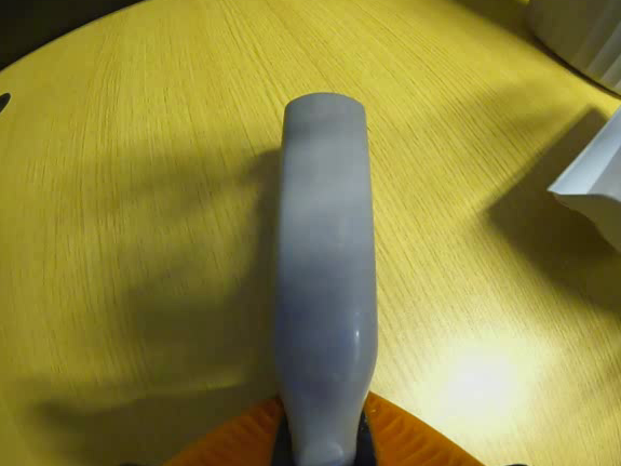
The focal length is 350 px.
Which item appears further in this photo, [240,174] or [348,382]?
[240,174]

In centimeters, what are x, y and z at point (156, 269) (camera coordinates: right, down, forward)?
(-8.1, 2.1, 16.7)

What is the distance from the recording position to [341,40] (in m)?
0.231

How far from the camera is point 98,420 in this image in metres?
0.138

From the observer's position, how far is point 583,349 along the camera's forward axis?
0.145 m

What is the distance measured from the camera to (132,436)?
0.135m

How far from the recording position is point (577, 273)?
16.3cm

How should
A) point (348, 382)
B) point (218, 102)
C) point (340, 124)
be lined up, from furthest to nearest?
1. point (218, 102)
2. point (340, 124)
3. point (348, 382)

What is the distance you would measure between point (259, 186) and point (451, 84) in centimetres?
16.2

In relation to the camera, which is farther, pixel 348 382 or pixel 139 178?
pixel 139 178

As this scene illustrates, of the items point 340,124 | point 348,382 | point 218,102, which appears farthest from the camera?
point 218,102

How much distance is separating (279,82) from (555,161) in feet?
0.657

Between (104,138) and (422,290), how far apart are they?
0.227 m

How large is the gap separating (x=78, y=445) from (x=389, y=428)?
181 millimetres

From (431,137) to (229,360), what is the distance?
0.183m

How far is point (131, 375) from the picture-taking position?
148mm

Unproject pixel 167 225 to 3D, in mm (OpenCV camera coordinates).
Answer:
(-77, -5, 174)

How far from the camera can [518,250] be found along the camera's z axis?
0.557 feet

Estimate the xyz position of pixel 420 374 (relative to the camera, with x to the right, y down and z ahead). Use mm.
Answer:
(53, 78, 148)

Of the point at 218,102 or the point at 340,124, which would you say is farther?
the point at 218,102

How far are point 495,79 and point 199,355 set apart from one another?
293mm

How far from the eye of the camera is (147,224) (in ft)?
0.574

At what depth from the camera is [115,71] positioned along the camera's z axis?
8.86 inches
